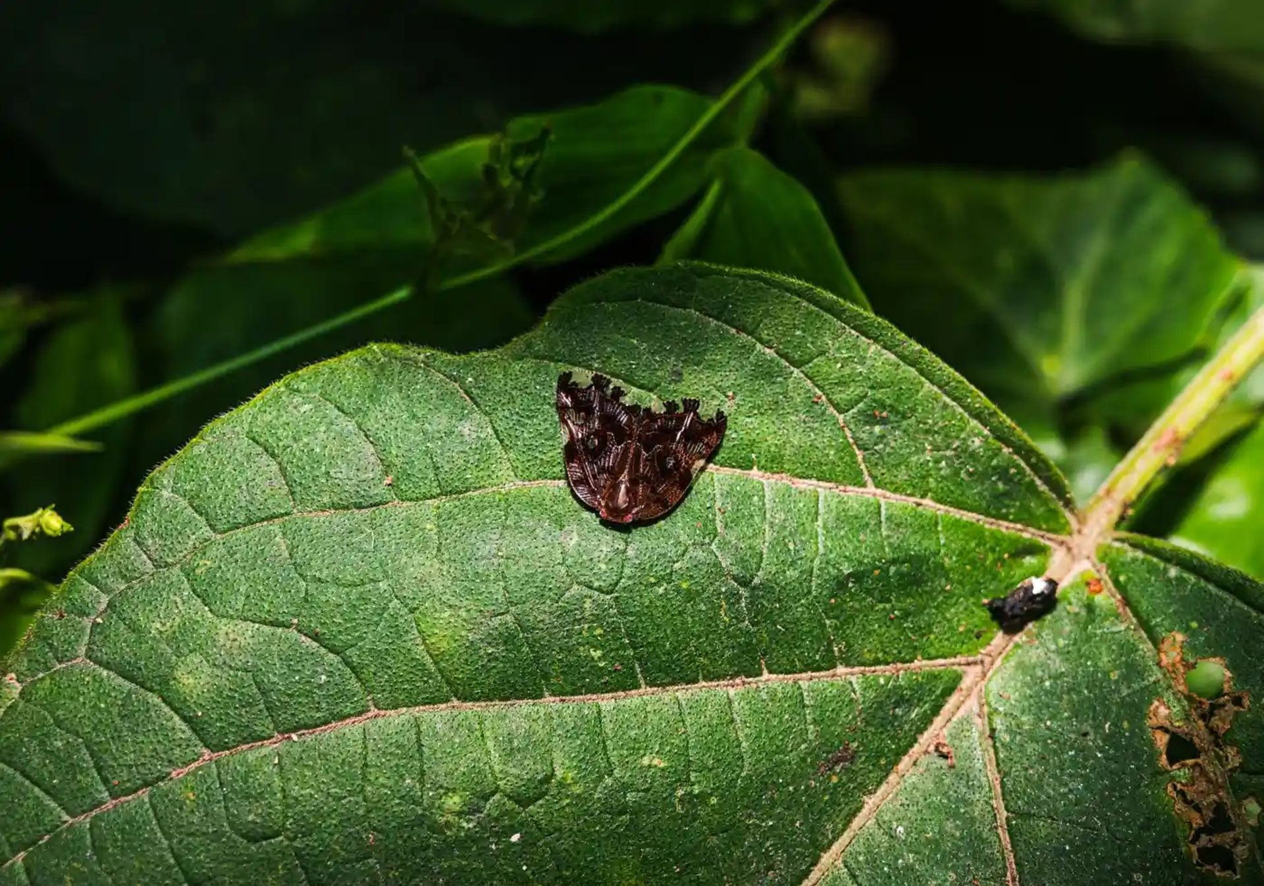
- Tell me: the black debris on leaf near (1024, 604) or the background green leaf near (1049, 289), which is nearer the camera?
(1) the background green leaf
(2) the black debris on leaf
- 2
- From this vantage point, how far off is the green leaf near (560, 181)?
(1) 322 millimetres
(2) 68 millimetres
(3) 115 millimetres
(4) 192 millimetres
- 3
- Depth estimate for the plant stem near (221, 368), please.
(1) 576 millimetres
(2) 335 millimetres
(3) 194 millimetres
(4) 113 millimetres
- 4
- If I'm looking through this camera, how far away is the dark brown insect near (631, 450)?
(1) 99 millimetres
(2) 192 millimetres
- 1
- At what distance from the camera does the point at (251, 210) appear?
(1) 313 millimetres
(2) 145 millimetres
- 2
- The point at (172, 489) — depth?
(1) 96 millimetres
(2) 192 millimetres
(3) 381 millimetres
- 1
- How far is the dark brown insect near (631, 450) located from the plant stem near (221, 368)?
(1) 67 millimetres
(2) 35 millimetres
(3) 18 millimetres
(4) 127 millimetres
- 2
